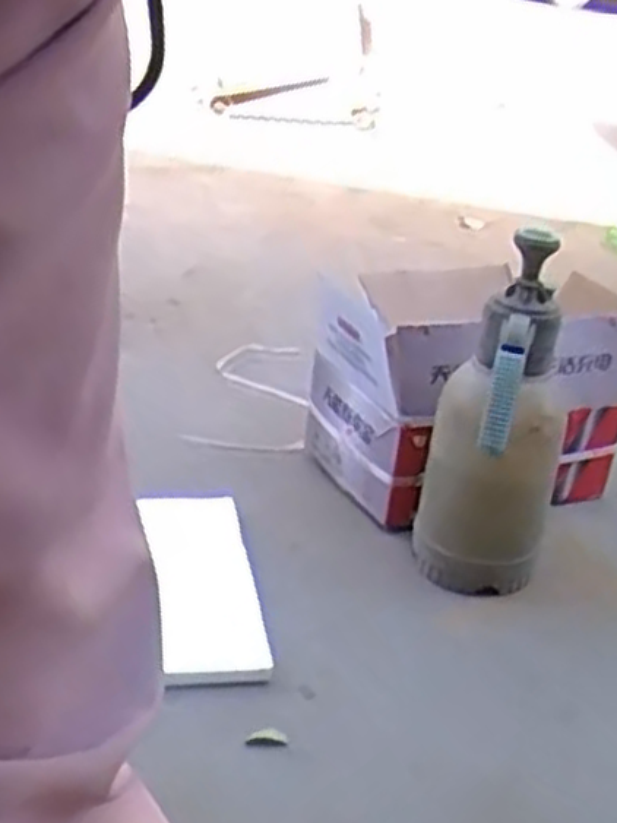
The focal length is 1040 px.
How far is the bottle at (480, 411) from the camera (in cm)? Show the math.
Edge pixels: (539, 228), (465, 593)
Real size: about 35.4 cm
Size in pixels = sqrt((539 - 465)^2 + (593 - 228)^2) = 372 px
Distance from the camera = focal length * real size / size in pixels = 1040 * 35.4 / 372 = 99.0 cm
